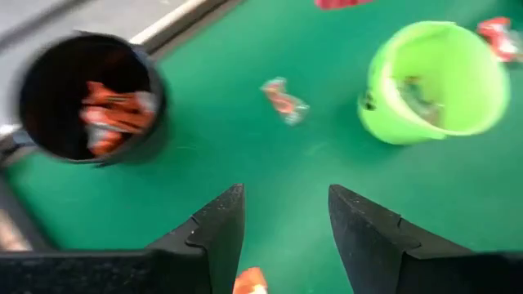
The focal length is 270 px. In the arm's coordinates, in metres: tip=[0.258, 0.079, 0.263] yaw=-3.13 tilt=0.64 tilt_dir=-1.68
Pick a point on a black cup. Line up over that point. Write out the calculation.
Black cup: pixel (90, 97)
Where the gripper would land: (255, 217)
Error right in the image ~ -0.226 m
Error up in the image ~ 0.155 m
Image right, in the arm's axes = (cos(yaw), sin(yaw)) = (cos(-3.13), sin(-3.13)) = (-1.000, -0.012)
Image up, in the arm's axes = (-sin(yaw), cos(yaw)) = (0.012, -1.000)
Move = error right * image right + error up * image up = -0.226 * (-1.000, -0.012) + 0.155 * (0.012, -1.000) = (0.228, -0.152) m
New position = tip + move = (0.258, 0.079) + (0.228, -0.152) = (0.486, -0.073) m
Distance to move = sqrt(0.228**2 + (-0.152)**2) = 0.274 m
Lined up already (within 0.02 m)? 0.274 >= 0.02, so no
